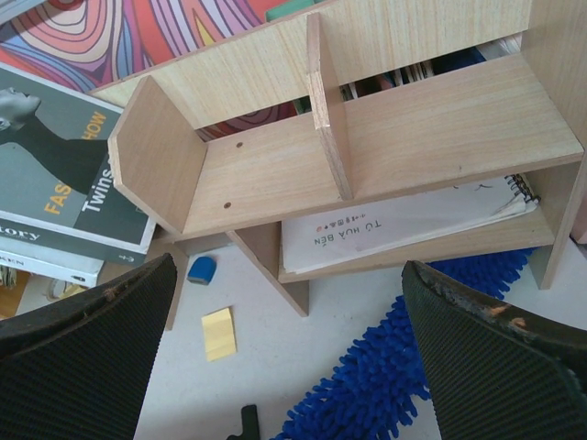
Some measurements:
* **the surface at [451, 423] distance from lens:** 10.5 cm
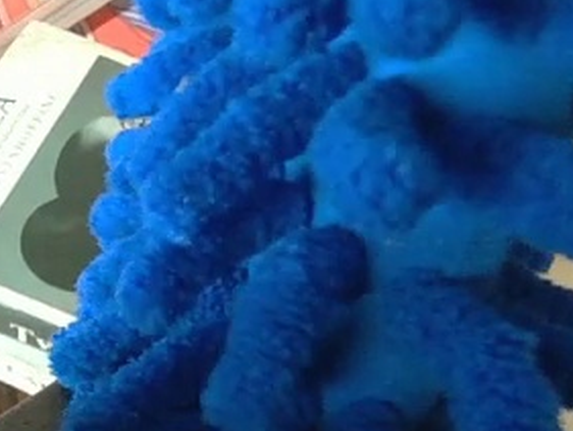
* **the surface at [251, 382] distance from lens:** 8.2 cm
